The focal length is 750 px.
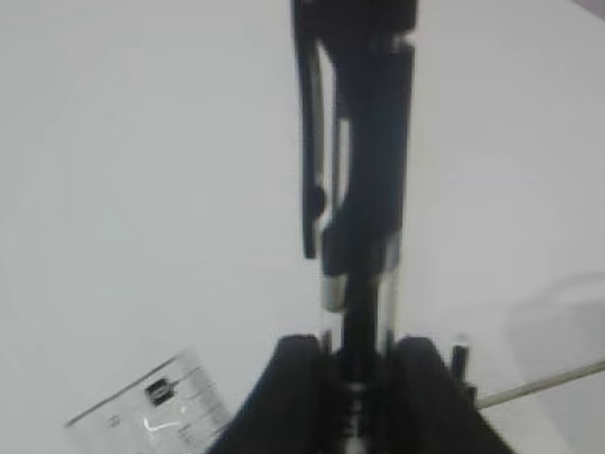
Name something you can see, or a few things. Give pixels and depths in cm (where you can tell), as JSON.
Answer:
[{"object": "pen", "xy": [364, 143], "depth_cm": 9.4}, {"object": "clear ruler", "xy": [152, 442]}]

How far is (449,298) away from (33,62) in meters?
0.332

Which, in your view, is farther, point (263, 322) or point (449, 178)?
point (449, 178)

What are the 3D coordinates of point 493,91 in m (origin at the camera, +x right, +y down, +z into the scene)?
(0.152, -0.108, 0.589)

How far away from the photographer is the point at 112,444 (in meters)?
0.160

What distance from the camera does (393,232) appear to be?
0.101 metres

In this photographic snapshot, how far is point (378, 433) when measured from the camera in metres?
0.109

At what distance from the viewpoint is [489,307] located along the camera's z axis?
390 mm

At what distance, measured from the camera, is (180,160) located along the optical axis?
0.459m

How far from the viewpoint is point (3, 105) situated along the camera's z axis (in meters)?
0.481

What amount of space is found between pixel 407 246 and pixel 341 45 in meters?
0.337

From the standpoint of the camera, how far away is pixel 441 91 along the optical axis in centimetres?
57.7

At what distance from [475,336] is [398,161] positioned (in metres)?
0.291

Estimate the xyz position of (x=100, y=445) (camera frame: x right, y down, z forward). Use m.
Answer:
(-0.041, 0.044, 0.160)

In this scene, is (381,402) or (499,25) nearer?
(381,402)

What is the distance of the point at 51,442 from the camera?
0.983ft

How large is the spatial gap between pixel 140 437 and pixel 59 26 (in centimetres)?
48.0
